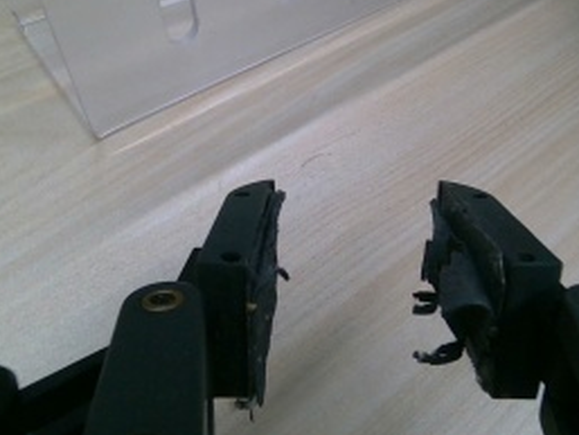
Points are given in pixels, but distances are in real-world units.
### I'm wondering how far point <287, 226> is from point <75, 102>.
about 89 mm

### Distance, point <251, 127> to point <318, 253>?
about 54 mm

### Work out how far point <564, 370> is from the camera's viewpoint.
about 69 mm

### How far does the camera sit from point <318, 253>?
about 157 mm

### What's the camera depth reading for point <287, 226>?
about 161 mm

